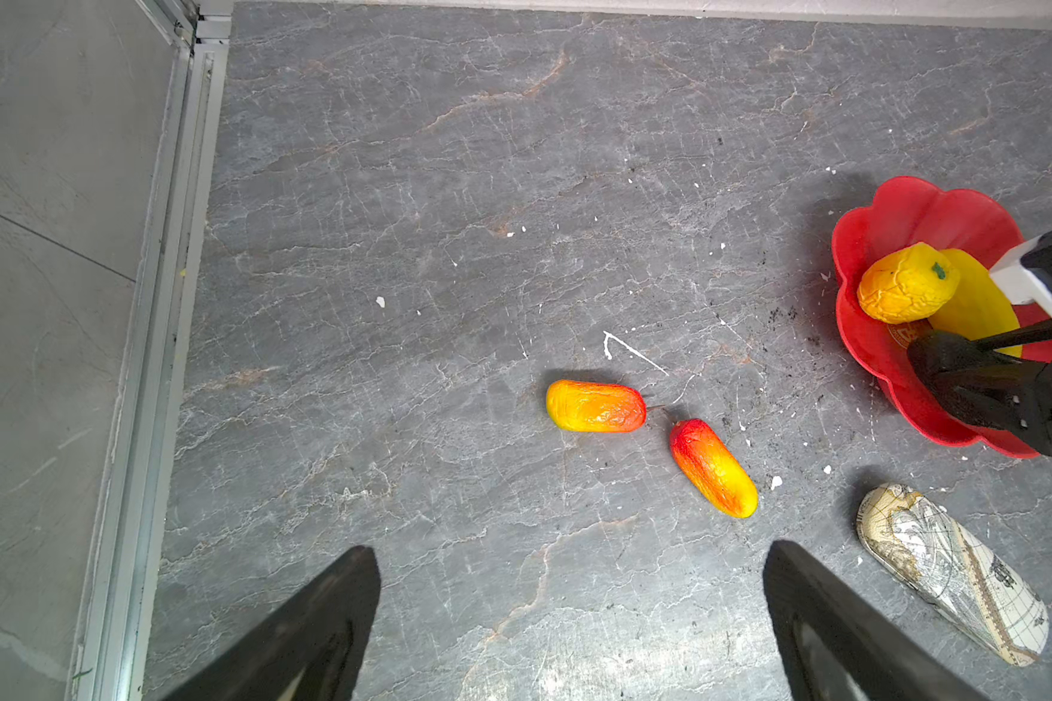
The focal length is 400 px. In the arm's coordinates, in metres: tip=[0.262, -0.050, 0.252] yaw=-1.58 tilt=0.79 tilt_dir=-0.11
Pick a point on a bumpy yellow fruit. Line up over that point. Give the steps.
Bumpy yellow fruit: pixel (906, 287)
Where the gripper would land: (538, 511)
Error right in the image ~ 0.312 m
Error up in the image ~ 0.169 m
Image right, in the arm's axes = (cos(yaw), sin(yaw)) = (cos(-1.58), sin(-1.58)) = (-0.009, -1.000)
Image up, in the arm's axes = (-sin(yaw), cos(yaw)) = (1.000, -0.009)
Move = error right * image right + error up * image up = 0.312 * (-0.009, -1.000) + 0.169 * (1.000, -0.009) = (0.166, -0.314) m
Target = tip + move = (0.262, -0.050) + (0.166, -0.314) = (0.428, -0.364) m
Length of the move = sqrt(0.166**2 + (-0.314)**2) = 0.355 m
Lined up to begin with (within 0.02 m)? 0.355 >= 0.02, so no
